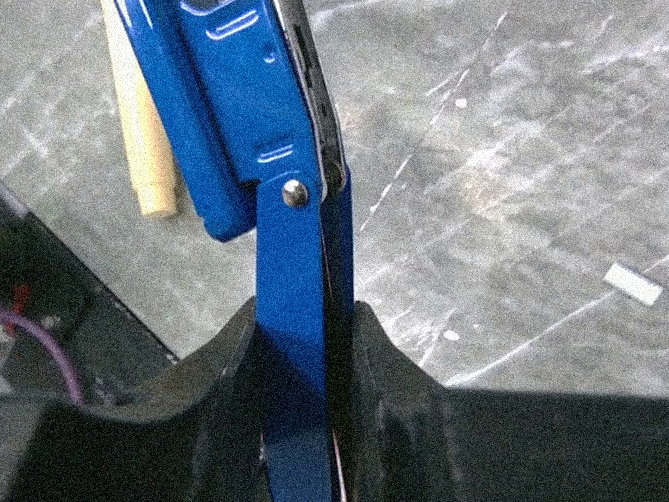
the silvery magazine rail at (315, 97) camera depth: 11.5 centimetres.
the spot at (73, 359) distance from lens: 38.4 centimetres.
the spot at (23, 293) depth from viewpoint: 40.0 centimetres.
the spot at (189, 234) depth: 35.9 centimetres.
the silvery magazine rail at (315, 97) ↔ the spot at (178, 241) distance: 27.3 centimetres.
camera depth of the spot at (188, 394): 7.6 centimetres.
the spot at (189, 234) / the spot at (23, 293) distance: 17.0 centimetres.
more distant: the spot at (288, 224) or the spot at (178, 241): The spot at (178, 241).
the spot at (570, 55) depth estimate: 27.6 centimetres.
